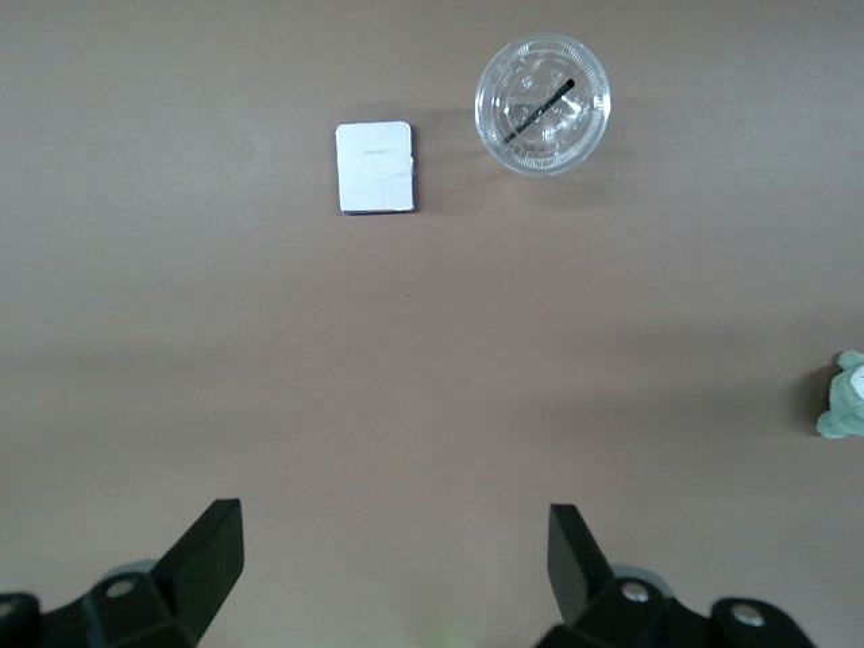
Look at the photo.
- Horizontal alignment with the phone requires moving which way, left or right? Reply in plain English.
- I'd say left.
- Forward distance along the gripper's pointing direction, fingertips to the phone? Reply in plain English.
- The phone: 380 mm.
